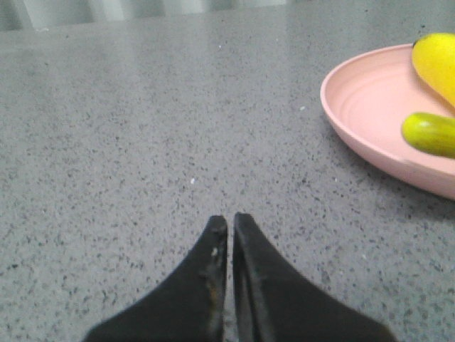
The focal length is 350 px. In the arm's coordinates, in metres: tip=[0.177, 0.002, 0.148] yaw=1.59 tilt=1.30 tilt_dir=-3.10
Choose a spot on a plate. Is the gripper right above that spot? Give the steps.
Plate: at (355, 100)
Going straight down, the gripper lands at: (230, 325)
Offset right in the image ≈ 0.099 m
Offset up in the image ≈ 0.170 m
Image right, in the arm's axes = (cos(yaw), sin(yaw)) = (cos(1.59), sin(1.59)) = (-0.019, 1.000)
Image up, in the arm's axes = (-sin(yaw), cos(yaw)) = (-1.000, -0.019)
Move = offset right × image right + offset up × image up = 0.099 × (-0.019, 1.000) + 0.170 × (-1.000, -0.019) = (-0.172, 0.096) m
Goal = tip + move = (0.177, 0.002) + (-0.172, 0.096) = (0.005, 0.098) m
Distance to move = √((-0.172)² + 0.096²) = 0.197 m
Lined up (within 0.02 m)? 0.197 ≥ 0.02, so no
